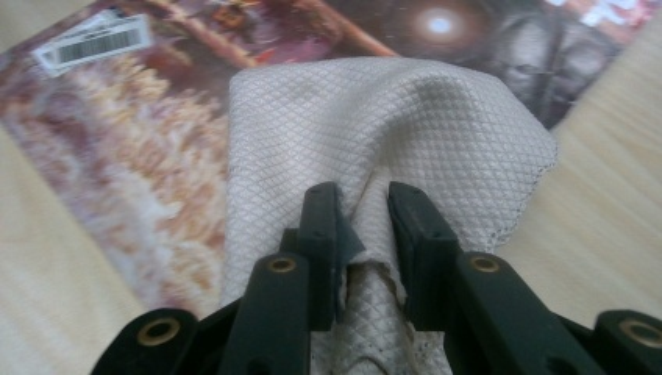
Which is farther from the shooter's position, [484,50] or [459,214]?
[484,50]

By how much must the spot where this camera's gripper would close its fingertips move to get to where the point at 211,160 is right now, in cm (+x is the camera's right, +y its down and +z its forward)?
(-5.2, -1.6, 1.1)

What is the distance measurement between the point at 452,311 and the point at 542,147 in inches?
2.18

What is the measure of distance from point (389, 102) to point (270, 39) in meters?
0.081

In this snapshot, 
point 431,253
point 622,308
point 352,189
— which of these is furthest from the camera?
point 622,308

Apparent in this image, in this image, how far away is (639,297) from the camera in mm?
115

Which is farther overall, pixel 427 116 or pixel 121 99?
pixel 121 99

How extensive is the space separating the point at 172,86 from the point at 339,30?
2.92 inches

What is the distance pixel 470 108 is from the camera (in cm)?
8.9

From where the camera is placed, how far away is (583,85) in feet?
0.471

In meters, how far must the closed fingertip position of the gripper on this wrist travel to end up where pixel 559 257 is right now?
0.074

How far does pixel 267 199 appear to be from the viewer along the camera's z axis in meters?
0.090

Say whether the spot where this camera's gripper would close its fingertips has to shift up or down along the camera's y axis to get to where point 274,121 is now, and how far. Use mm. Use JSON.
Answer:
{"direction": "up", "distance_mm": 26}

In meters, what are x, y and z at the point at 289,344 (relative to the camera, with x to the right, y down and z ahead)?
(-0.006, 0.022, 0.047)

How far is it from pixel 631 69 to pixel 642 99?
0.053ft

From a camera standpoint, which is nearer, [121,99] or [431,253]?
[431,253]

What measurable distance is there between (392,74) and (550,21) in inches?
4.32

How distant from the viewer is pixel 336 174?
9.2 cm

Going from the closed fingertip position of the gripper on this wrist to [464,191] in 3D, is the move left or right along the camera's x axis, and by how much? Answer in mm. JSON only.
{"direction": "right", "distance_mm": 26}

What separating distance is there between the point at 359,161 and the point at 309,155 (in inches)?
0.64

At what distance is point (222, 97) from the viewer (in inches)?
5.26

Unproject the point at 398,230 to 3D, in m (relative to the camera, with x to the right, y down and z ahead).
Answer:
(0.016, 0.010, 0.079)

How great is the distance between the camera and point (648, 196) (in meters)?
0.129

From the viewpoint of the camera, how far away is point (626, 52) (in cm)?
15.6

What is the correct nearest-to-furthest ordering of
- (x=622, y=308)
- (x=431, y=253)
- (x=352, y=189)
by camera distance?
(x=431, y=253) < (x=352, y=189) < (x=622, y=308)

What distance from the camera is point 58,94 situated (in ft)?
0.434

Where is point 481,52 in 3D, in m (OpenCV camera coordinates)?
(0.065, -0.058, 0.145)
